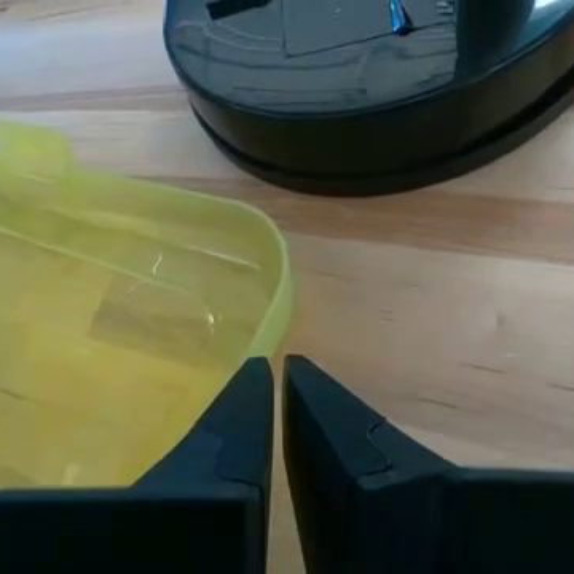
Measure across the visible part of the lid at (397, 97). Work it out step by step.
Real span ~ 10.0 cm
Endpoints: (192, 97), (573, 97)
Span in the image = 573 - 192 = 381 px
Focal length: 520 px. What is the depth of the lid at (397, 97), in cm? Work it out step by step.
Depth = focal length * real span / span in the image = 520 * 10.0 / 381 = 13.6 cm
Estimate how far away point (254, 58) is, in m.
0.145
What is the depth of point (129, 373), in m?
0.147
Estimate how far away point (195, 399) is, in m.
0.136
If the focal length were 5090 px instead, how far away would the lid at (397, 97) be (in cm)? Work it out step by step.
Depth = focal length * real span / span in the image = 5090 * 10.0 / 381 = 133.6 cm
